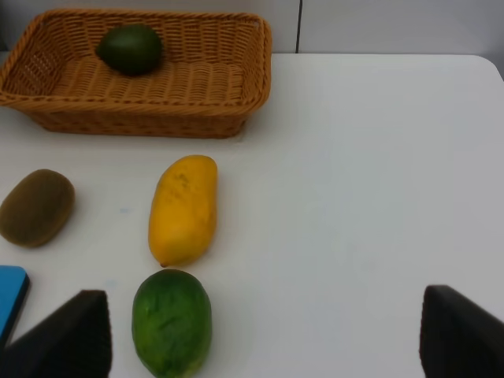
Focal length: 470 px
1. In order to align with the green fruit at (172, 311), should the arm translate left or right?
Left.
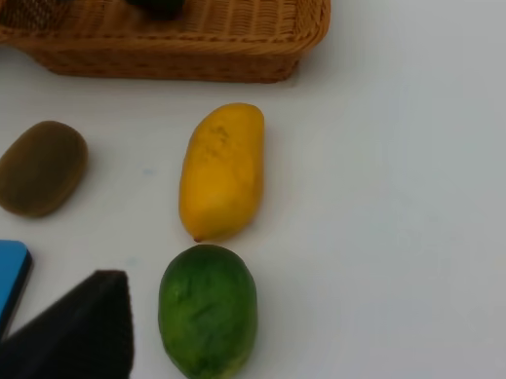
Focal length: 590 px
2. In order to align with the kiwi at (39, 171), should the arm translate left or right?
Left.
